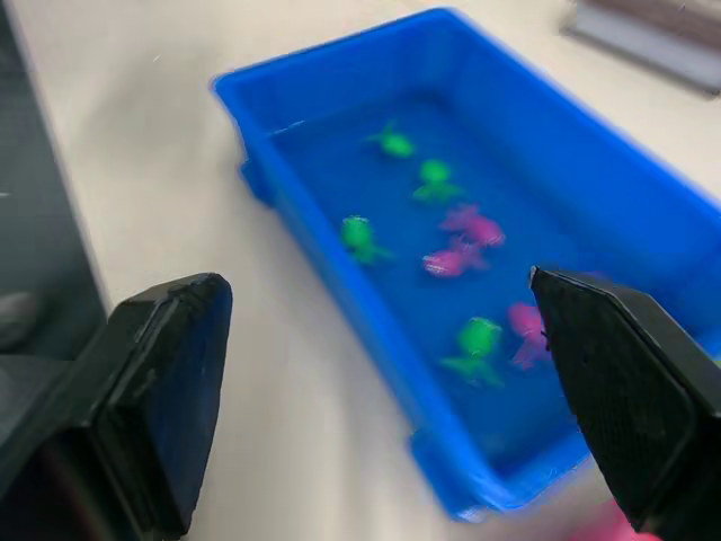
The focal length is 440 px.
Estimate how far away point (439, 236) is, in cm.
28.7
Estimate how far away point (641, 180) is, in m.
0.25
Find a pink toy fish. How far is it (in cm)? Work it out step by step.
Pixel: (481, 230)
Opposite edges: (448, 212), (505, 237)
Size in pixels = √((505 − 448)² + (237 − 212)²) = 62 px
Physical size ≈ 4.0 cm
Depth = focal length × physical size ÷ size in pixels = 440 × 4.0 ÷ 62 = 28.4 cm
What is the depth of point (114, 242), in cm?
30.8
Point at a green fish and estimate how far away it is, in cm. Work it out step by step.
Pixel: (479, 337)
Opposite edges: (468, 380), (500, 328)
Size in pixels = √((500 − 468)² + (380 − 328)²) = 61 px
Physical size ≈ 3.5 cm
Depth = focal length × physical size ÷ size in pixels = 440 × 3.5 ÷ 61 = 25.2 cm
